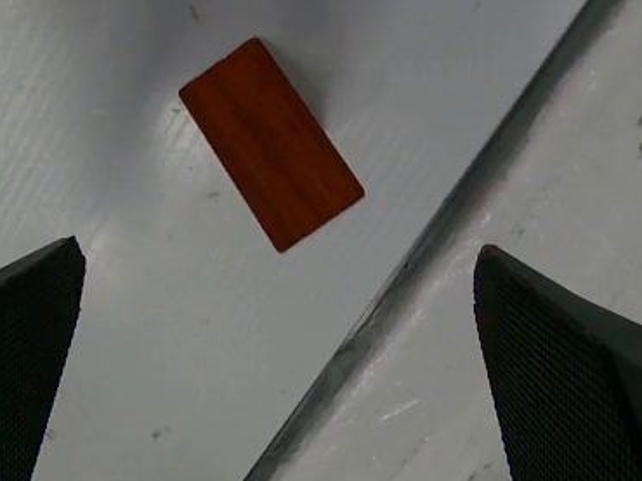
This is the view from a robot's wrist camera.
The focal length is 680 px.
How far are the fingers' ends from the small reddish-brown rectangular wooden block in cm? Number only.
4.9
